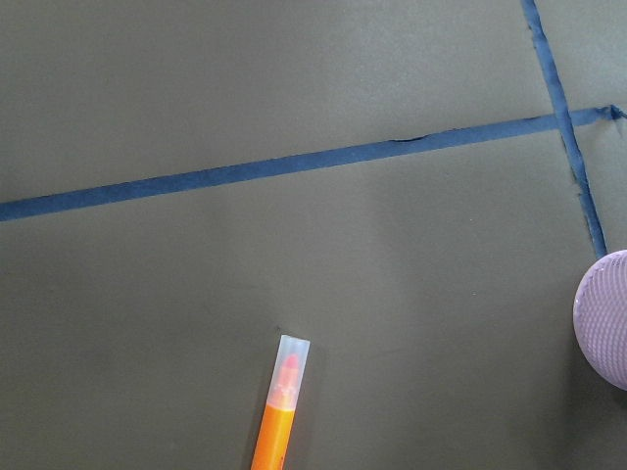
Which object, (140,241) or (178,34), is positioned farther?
(178,34)

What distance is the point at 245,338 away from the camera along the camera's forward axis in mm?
244

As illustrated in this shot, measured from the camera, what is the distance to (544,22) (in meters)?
0.29

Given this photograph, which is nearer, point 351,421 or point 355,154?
point 351,421

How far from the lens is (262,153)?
0.26 meters

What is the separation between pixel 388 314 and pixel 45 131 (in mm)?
216

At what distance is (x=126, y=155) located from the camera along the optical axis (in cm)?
25.4

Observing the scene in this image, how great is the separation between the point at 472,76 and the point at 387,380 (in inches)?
7.47

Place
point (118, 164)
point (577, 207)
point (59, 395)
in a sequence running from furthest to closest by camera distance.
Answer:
point (577, 207) → point (118, 164) → point (59, 395)

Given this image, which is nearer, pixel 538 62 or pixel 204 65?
pixel 204 65

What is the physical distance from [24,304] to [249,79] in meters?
0.17

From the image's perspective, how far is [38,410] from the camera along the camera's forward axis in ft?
0.75

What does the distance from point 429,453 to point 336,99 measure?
0.675 feet

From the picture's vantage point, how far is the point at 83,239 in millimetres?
245

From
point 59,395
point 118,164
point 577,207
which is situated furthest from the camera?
point 577,207

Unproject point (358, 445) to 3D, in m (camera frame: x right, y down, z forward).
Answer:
(0.023, 0.110, 0.241)

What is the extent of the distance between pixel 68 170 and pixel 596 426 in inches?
12.84

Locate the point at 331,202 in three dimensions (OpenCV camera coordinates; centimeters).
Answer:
(1.0, -2.0, 26.1)

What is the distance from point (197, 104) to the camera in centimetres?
26.2

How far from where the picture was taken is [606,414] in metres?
0.26

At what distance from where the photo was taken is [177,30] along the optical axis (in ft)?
0.88

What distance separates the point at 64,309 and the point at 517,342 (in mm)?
248

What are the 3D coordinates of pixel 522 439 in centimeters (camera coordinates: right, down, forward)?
(11.5, 11.1, 24.9)
